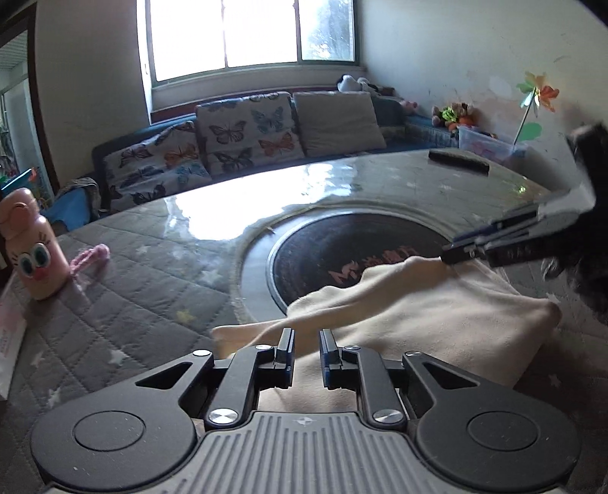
> For pixel (261, 325) and pixel (260, 143), which is farther from the camera?
pixel (260, 143)
> For pixel (249, 170) and pixel (219, 367), which is farther from the camera?
pixel (249, 170)
> For pixel (498, 64) and pixel (359, 185), which is farther from the camera?
pixel (498, 64)
> Measure the straight-line distance from pixel (219, 367) to pixel (249, 170). Measure in centimetres. Digits only.
165.9
> Work out how far pixel (407, 371) is from pixel (498, 64). Measure in centimetres. Digits only.
213.4
> I'd like the distance from the camera to pixel (407, 371). Measure in centimetres. Digits only.
8.8
> Estimate the real-world distance between pixel (261, 325) and pixel (260, 143). Measure in centimetres. Digits only.
164.6
